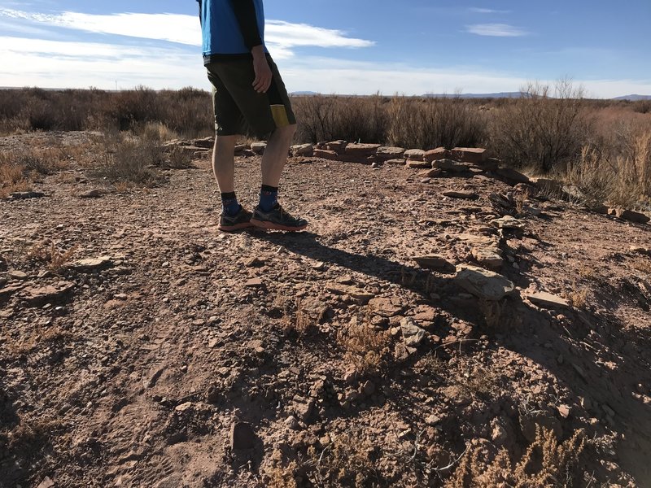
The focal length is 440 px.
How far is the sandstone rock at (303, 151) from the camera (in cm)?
620.3
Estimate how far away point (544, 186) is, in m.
4.58
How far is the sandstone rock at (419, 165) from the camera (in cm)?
508.2
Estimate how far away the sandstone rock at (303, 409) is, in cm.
177.1
